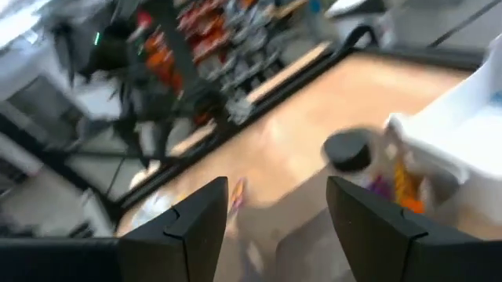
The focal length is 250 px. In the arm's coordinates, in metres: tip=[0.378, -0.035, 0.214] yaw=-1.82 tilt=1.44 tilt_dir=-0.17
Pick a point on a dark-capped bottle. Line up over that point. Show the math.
Dark-capped bottle: at (347, 149)
Spot straight below the gripper: below the image
Error right in the image ≈ 0.039 m
Error up in the image ≈ 0.118 m
Image right, in the arm's axes = (cos(yaw), sin(yaw)) = (cos(-1.82), sin(-1.82)) = (-0.247, -0.969)
Image up, in the arm's axes = (-sin(yaw), cos(yaw)) = (0.969, -0.247)
Move = error right × image right + error up × image up = 0.039 × (-0.247, -0.969) + 0.118 × (0.969, -0.247) = (0.105, -0.067) m
New position = tip + move = (0.378, -0.035) + (0.105, -0.067) = (0.483, -0.102) m
Length of the move = √(0.105² + (-0.067)²) = 0.125 m
Lined up already (within 0.02 m)? 0.125 ≥ 0.02, so no
